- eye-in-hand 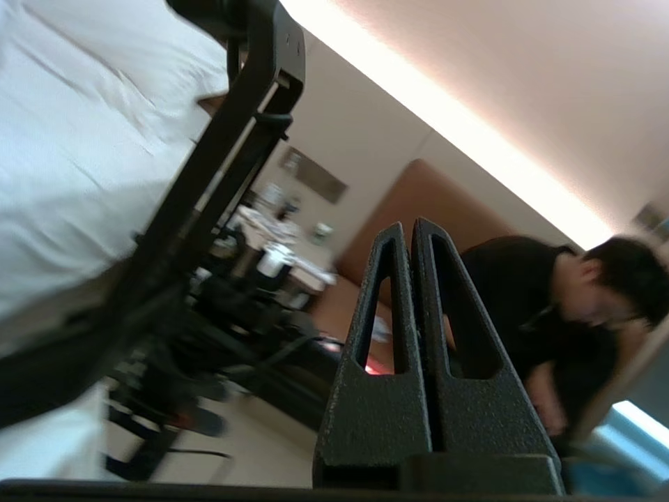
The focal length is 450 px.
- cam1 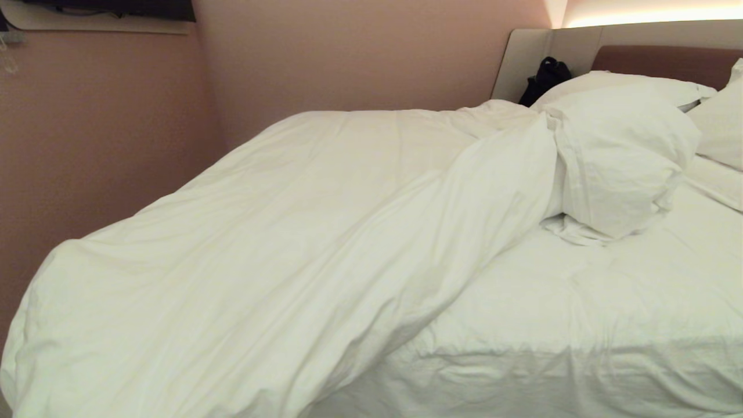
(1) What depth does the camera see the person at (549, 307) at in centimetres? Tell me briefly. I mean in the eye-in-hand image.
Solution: Estimated at 133 cm.
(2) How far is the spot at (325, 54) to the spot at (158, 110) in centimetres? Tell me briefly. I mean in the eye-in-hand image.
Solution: Looks like 66 cm.
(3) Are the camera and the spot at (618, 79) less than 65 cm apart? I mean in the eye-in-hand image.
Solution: No.
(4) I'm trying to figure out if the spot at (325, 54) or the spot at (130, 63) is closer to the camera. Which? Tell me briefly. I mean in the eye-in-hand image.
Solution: Going with the spot at (130, 63).
